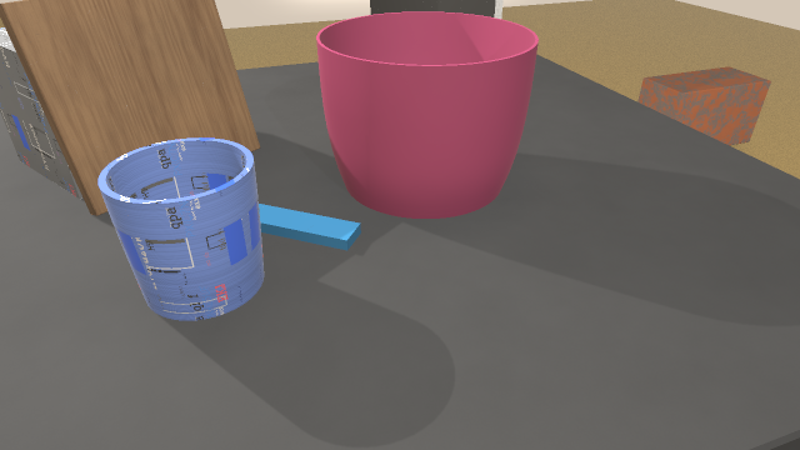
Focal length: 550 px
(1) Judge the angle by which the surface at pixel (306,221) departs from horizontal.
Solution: Around 0°
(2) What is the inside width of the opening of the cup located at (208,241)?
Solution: Around 2.6 in
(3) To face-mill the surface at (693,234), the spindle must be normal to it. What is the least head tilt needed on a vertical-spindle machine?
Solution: Around 0°
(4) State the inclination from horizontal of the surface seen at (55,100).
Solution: Around 75°
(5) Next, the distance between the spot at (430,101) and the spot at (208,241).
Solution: Around 5.6 in
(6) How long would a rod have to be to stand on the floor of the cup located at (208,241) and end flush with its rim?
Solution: Around 2.7 in
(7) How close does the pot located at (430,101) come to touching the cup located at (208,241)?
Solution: Around 2.8 in
